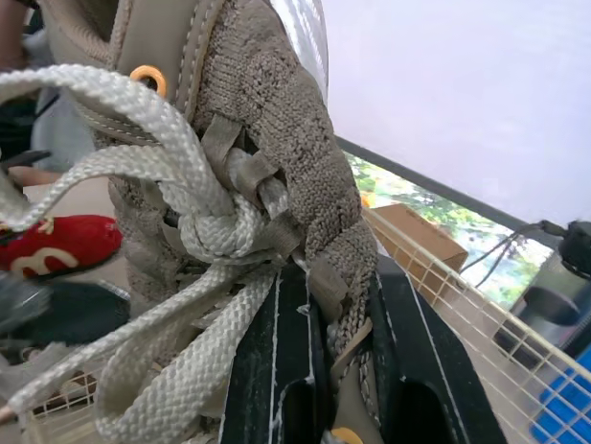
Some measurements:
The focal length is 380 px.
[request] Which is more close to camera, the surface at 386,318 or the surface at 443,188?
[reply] surface at 386,318
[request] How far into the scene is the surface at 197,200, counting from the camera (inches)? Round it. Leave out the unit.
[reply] 3
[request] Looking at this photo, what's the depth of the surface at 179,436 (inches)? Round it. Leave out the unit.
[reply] 3
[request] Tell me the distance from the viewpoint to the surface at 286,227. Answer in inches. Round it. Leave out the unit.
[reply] 3
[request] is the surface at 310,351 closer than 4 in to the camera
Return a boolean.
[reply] true
